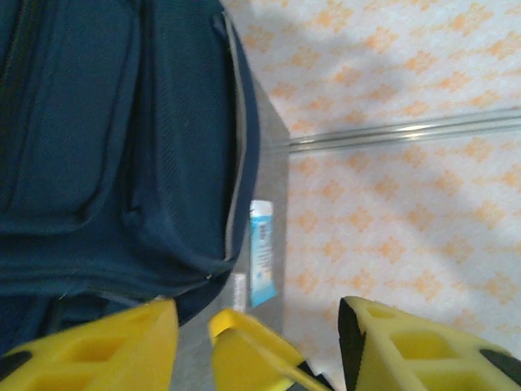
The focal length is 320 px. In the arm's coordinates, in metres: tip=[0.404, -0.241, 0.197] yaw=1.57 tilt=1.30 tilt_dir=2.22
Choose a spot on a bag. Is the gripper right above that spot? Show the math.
Bag: at (129, 134)
Spot straight below the gripper: (55, 302)
Error right in the picture: about 0.026 m
Error up in the picture: about 0.076 m
Picture right, in the arm's axes = (cos(yaw), sin(yaw)) = (cos(1.57), sin(1.57)) = (0.001, 1.000)
Picture up, in the arm's axes = (-sin(yaw), cos(yaw)) = (-1.000, 0.001)
Move = error right * picture right + error up * picture up = 0.026 * (0.001, 1.000) + 0.076 * (-1.000, 0.001) = (-0.076, 0.026) m
Target = tip + move = (0.404, -0.241) + (-0.076, 0.026) = (0.328, -0.215) m
Length of the move = sqrt((-0.076)^2 + 0.026^2) = 0.080 m
Lined up (within 0.02 m)? 0.080 >= 0.02, so no
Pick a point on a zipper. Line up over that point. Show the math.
Zipper: at (239, 93)
Spot straight below the gripper: (55, 302)
Error right in the picture: about 0.136 m
Error up in the picture: about 0.150 m
Picture right, in the arm's axes = (cos(yaw), sin(yaw)) = (cos(1.57), sin(1.57)) = (0.001, 1.000)
Picture up, in the arm's axes = (-sin(yaw), cos(yaw)) = (-1.000, 0.001)
Move = error right * picture right + error up * picture up = 0.136 * (0.001, 1.000) + 0.150 * (-1.000, 0.001) = (-0.150, 0.136) m
Target = tip + move = (0.404, -0.241) + (-0.150, 0.136) = (0.254, -0.105) m
Length of the move = sqrt((-0.150)^2 + 0.136^2) = 0.202 m
Lined up already (within 0.02 m)? 0.202 >= 0.02, so no
